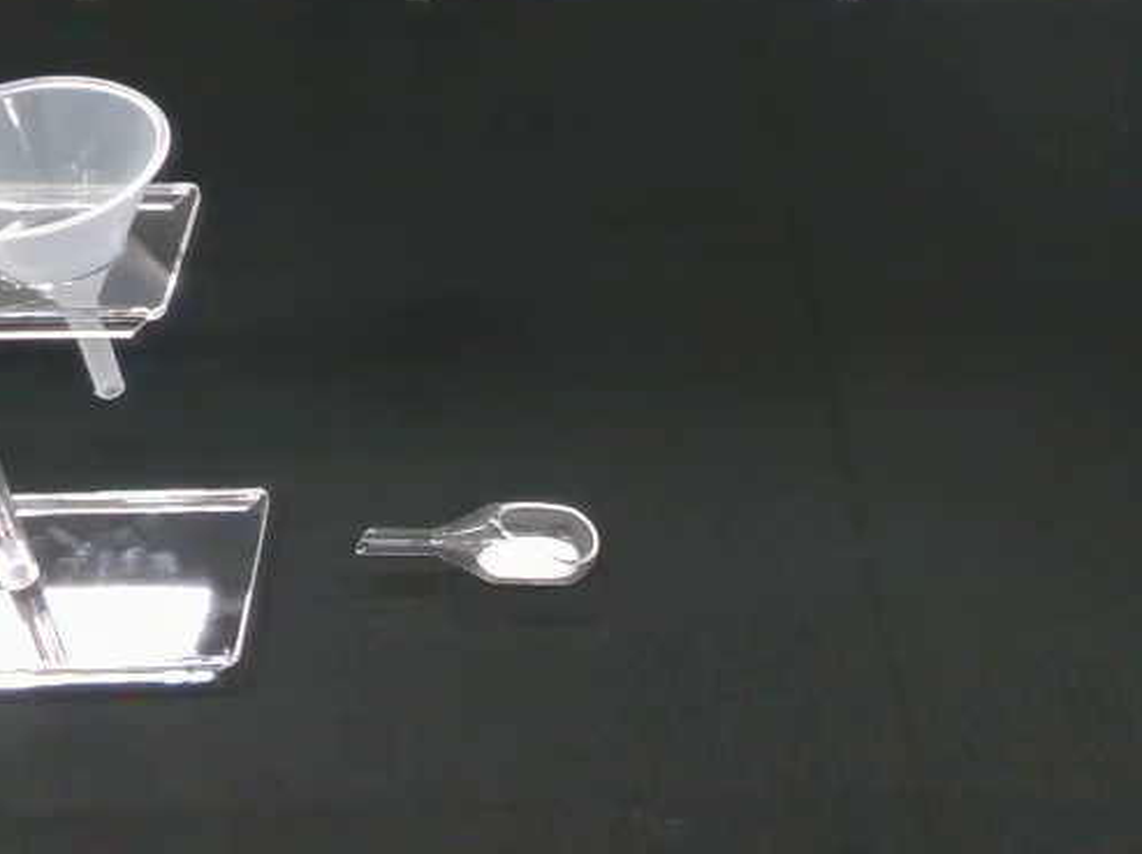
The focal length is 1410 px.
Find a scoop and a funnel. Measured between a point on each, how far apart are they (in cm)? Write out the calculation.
Scoop: at (503, 545), depth ~ 62.6 cm
Funnel: at (33, 186), depth ~ 50.4 cm
Gap in the image plane ~ 21.7 cm
Depth gap = 62.6 - 50.4 = 12.2 cm
Straight-line distance = sqrt(gap in the image plane**2 + depth gap**2) = sqrt(21.7**2 + 12.2**2) = 24.9 cm
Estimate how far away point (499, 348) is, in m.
0.732
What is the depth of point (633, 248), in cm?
79.8
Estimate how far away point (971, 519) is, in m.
0.650
